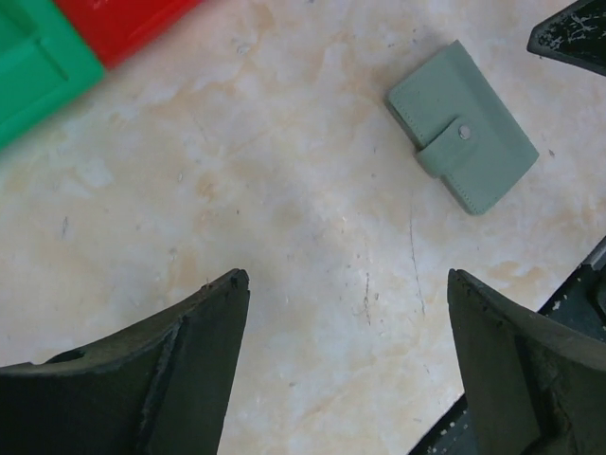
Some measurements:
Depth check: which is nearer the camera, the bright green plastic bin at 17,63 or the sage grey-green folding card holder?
The bright green plastic bin
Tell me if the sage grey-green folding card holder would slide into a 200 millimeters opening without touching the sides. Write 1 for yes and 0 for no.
1
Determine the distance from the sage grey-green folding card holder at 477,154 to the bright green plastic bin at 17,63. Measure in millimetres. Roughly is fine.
256 millimeters
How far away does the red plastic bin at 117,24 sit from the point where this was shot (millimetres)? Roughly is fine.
186 millimeters
